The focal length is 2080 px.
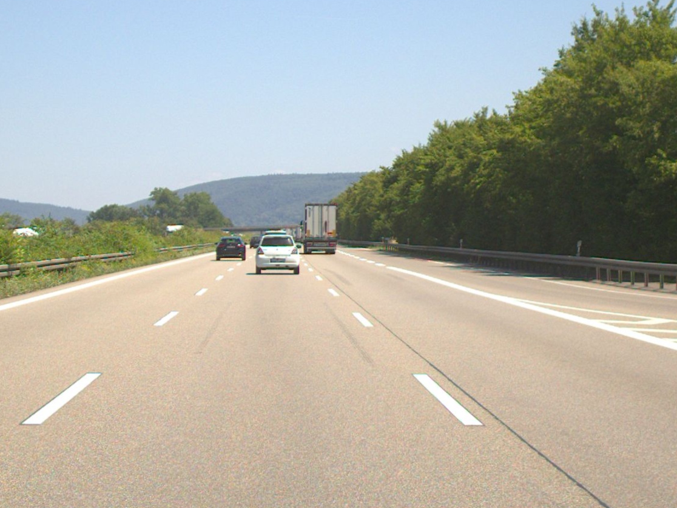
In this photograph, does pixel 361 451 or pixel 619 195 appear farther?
pixel 619 195

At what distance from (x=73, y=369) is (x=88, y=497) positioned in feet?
35.9

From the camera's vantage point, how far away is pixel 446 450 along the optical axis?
48.2 ft

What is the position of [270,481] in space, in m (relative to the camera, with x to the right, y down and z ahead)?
(-0.42, 1.40, 12.88)

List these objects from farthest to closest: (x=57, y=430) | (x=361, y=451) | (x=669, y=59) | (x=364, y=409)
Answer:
(x=669, y=59) → (x=364, y=409) → (x=57, y=430) → (x=361, y=451)

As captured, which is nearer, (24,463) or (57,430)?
(24,463)

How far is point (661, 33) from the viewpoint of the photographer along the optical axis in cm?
7642

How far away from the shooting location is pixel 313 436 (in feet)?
51.2

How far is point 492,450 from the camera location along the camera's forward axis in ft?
48.4

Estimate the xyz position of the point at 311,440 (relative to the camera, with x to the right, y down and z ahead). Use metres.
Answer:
(-0.20, 1.36, 15.29)

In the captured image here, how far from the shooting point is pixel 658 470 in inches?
530

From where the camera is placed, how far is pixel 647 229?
76.9 m

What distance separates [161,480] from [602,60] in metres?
66.7

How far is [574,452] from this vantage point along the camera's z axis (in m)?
14.5

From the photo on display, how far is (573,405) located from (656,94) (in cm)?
5350

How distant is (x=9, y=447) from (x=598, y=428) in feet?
15.5

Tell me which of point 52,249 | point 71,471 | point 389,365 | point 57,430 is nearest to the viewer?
point 71,471

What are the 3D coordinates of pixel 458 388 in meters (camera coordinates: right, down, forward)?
(1.18, 1.31, 20.50)

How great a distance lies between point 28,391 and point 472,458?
6.40m

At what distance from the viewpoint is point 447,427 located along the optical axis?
643 inches

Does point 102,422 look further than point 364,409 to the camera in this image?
No

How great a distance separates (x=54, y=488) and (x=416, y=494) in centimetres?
214

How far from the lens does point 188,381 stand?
20.9 meters
